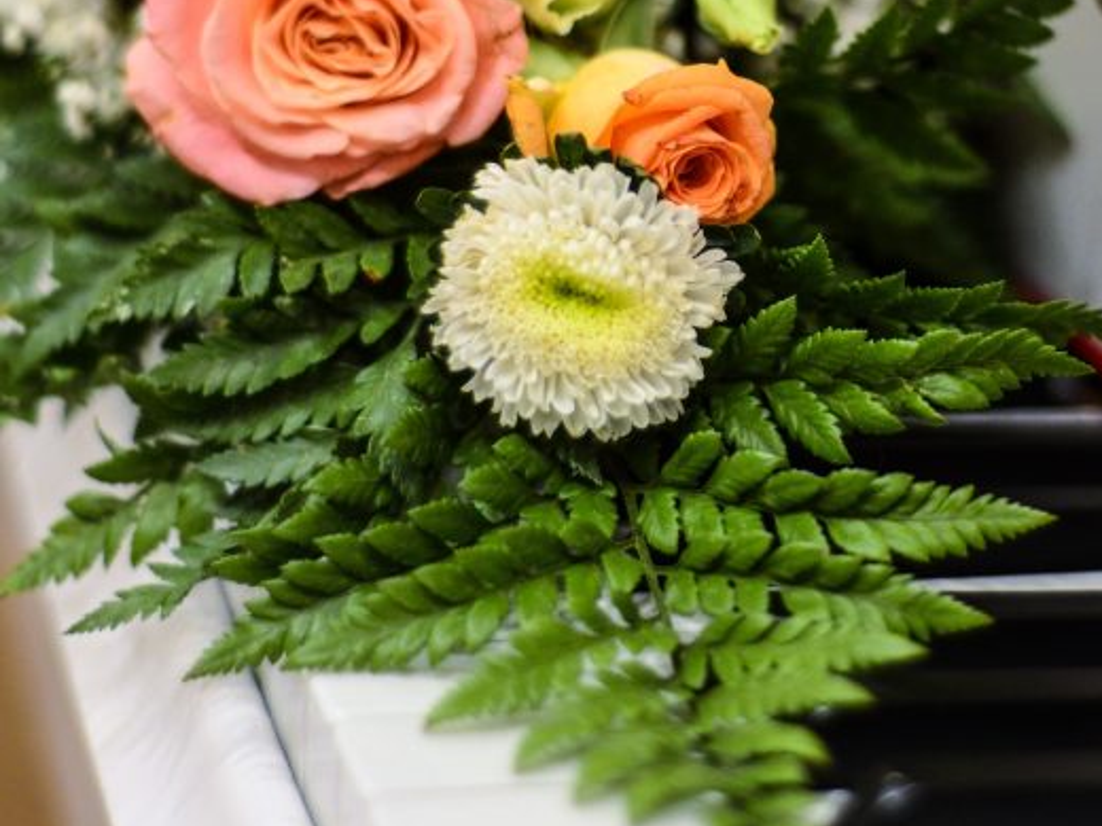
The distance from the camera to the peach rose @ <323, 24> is 53.0 cm.
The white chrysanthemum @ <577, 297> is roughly 3.9 cm across.
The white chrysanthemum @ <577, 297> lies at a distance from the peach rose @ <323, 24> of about 6.6 cm.
